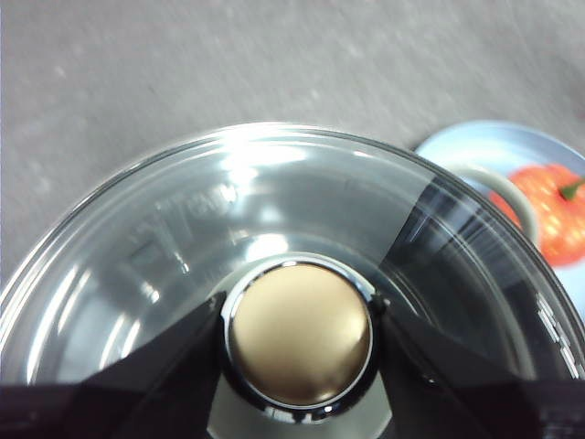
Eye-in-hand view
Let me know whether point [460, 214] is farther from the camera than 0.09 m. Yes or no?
yes
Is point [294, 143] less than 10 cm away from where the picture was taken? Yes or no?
no
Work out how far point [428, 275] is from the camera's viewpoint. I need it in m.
Close to 0.208 m.
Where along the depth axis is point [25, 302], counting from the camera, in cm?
It's 17.6 cm away.
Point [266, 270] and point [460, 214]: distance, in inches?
Approximately 4.6 in.
